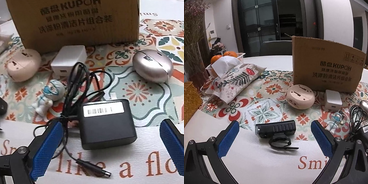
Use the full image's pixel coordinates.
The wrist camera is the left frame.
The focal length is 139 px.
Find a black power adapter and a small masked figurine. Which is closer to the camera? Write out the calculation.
Black power adapter: at (107, 123), depth ~ 11.8 cm
Small masked figurine: at (49, 95), depth ~ 15.8 cm
Compare the depths: 11.8 < 15.8
Answer: black power adapter
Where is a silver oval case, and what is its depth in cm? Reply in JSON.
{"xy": [152, 65], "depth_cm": 16.5}
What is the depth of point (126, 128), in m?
0.116
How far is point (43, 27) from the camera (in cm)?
20.9
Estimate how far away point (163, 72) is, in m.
0.161
